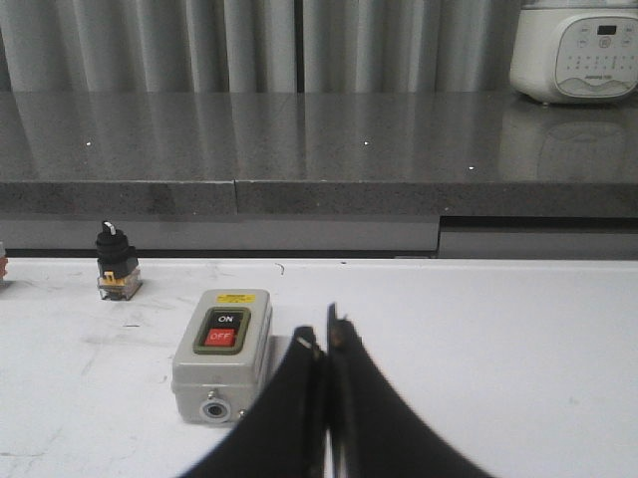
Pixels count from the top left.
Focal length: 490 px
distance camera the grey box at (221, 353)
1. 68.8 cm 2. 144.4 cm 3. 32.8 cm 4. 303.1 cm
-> 3
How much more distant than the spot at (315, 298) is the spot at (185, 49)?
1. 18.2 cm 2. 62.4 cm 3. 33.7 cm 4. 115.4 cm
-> 2
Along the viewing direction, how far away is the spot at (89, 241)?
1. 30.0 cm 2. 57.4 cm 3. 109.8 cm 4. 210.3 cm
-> 2
